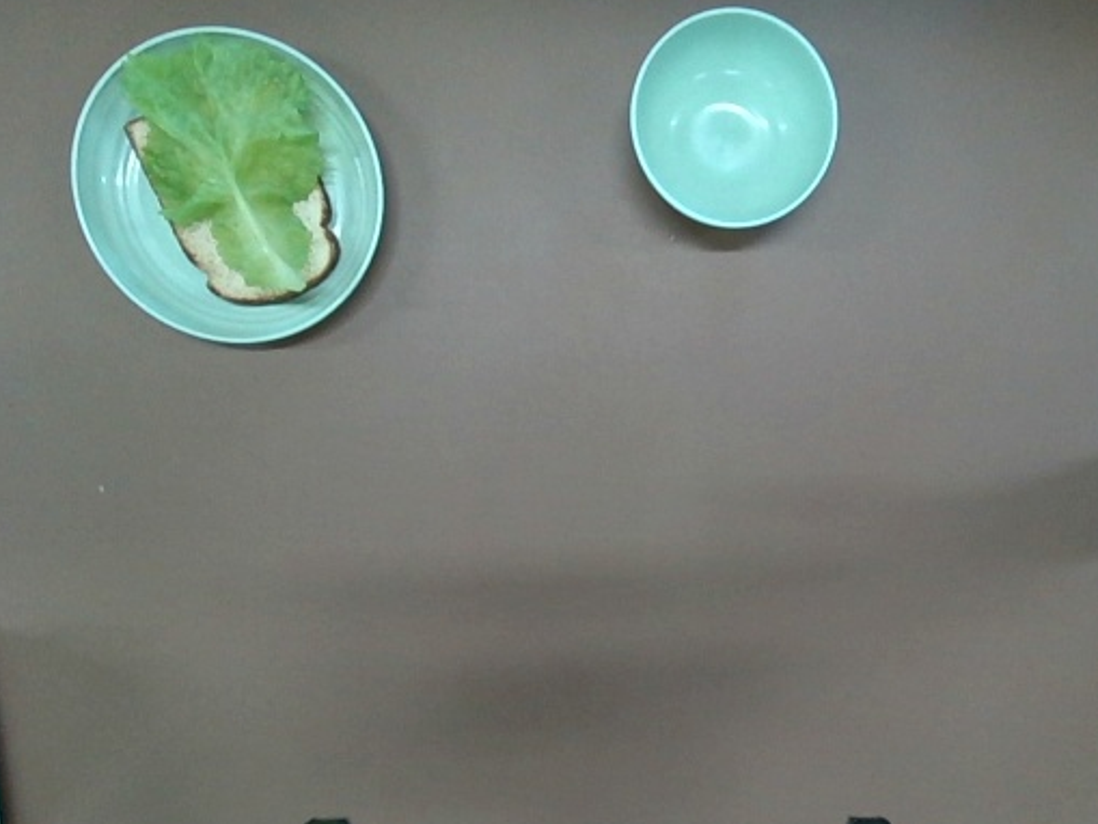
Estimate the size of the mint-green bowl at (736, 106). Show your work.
Real size: about 13.5 cm
Edge pixels: (658, 42), (809, 193)
Size in pixels = sqrt((809 - 658)^2 + (193 - 42)^2) = 214 px
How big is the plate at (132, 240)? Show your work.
Real size: about 19.8 cm
Edge pixels: (121, 290), (330, 81)
Size in pixels = sqrt((330 - 121)^2 + (290 - 81)^2) = 296 px
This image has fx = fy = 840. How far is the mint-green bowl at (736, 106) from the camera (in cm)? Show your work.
Distance = focal length * real size / size in pixels = 840 * 13.5 / 214 = 53.0 cm
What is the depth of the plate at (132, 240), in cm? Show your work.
Distance = focal length * real size / size in pixels = 840 * 19.8 / 296 = 56.2 cm
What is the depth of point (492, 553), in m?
0.626
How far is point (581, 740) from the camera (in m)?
0.655
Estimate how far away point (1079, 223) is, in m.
0.614
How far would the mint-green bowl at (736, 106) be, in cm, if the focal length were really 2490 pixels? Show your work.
Distance = focal length * real size / size in pixels = 2490 * 13.5 / 214 = 157.1 cm
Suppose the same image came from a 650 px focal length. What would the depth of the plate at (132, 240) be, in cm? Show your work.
Distance = focal length * real size / size in pixels = 650 * 19.8 / 296 = 43.5 cm
